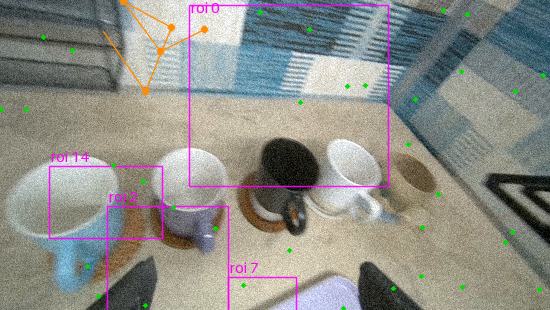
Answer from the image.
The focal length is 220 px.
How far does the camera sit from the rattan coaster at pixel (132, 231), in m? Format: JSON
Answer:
{"answer_m": 0.305}
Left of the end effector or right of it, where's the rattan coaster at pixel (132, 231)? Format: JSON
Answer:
{"answer": "left"}
